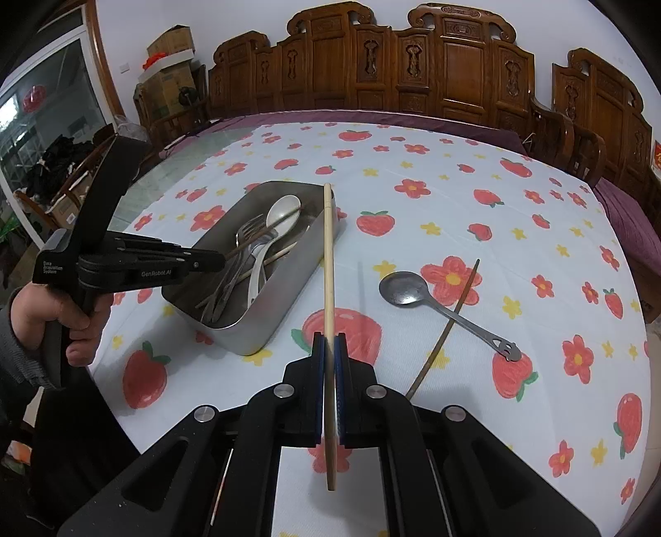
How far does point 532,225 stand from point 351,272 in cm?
29.3

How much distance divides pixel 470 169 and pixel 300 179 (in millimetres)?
321

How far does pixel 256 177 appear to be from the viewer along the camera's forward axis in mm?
460

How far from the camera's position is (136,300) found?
296 mm

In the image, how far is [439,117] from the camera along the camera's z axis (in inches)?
37.25

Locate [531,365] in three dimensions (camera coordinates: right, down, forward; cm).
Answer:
(19.2, 8.2, 17.5)

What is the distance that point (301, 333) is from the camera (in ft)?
0.776

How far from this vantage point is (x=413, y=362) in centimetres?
20.3

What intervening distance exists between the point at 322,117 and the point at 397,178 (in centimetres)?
91.9

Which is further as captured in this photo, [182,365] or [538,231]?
[538,231]

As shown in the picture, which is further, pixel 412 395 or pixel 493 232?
pixel 493 232

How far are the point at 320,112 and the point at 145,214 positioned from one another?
104.6 centimetres

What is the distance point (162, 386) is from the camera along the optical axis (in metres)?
0.211

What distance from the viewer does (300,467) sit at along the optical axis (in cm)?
15.8

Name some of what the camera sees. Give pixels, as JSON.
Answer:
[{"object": "pale chopstick", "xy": [327, 256]}]

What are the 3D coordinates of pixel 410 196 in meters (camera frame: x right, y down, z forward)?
(0.121, -0.123, 0.353)

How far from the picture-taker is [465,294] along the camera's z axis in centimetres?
23.7

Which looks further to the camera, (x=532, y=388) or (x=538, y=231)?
(x=538, y=231)
